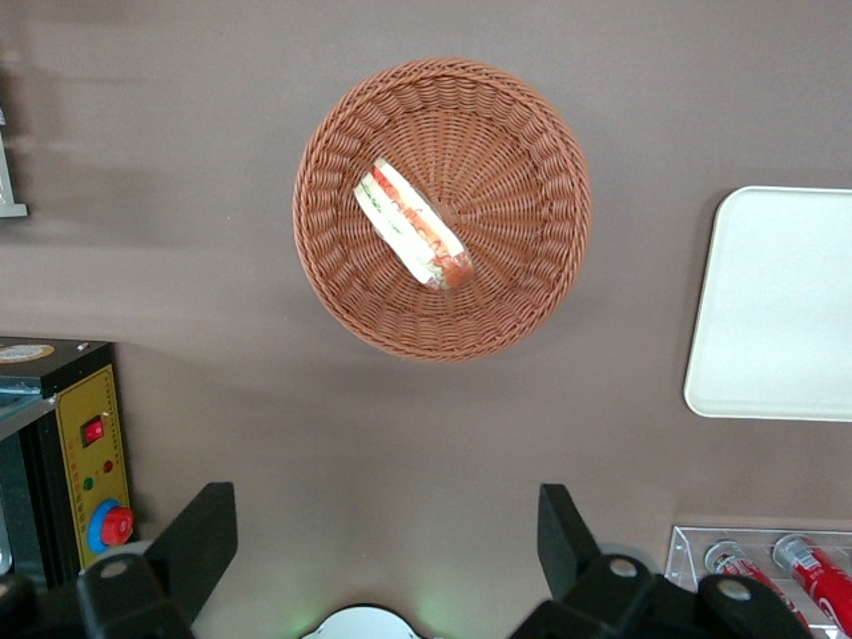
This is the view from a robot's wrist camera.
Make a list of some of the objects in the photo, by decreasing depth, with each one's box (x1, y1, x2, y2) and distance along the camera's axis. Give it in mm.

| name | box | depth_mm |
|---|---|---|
| clear plastic bin | [664, 526, 852, 639] | 667 |
| red soda can | [704, 539, 809, 630] | 646 |
| white rectangular tray | [684, 186, 852, 422] | 588 |
| red soda can | [772, 534, 852, 635] | 569 |
| white plastic stand | [0, 110, 28, 217] | 543 |
| brown wicker basket | [294, 59, 591, 361] | 529 |
| black and yellow machine | [0, 337, 133, 590] | 524 |

